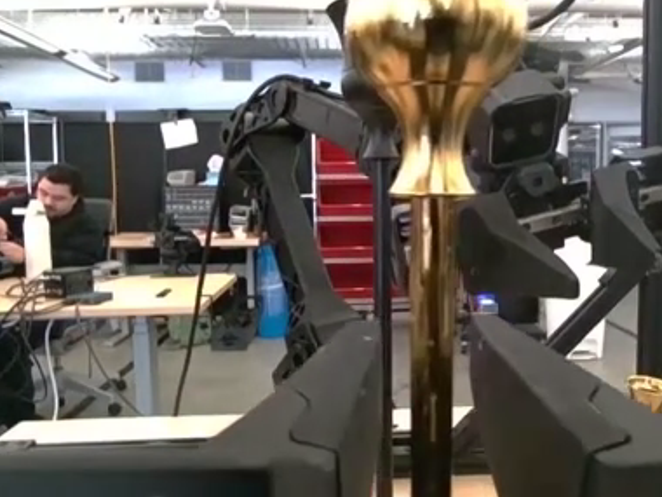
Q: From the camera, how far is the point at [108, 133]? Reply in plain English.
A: Close to 4.8 m.
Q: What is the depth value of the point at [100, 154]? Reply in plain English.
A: Approximately 4.8 m.
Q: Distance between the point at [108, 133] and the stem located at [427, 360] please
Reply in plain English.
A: Around 5.1 m.
